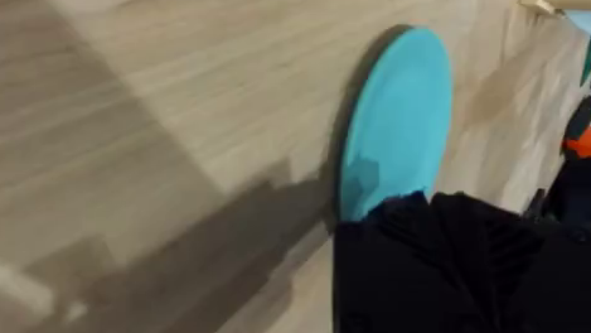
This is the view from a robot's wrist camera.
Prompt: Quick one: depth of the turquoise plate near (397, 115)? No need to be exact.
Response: 22cm

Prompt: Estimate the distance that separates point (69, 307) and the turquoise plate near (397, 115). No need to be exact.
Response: 16cm

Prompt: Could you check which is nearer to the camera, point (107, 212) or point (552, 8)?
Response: point (107, 212)

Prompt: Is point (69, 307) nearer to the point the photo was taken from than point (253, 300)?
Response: yes

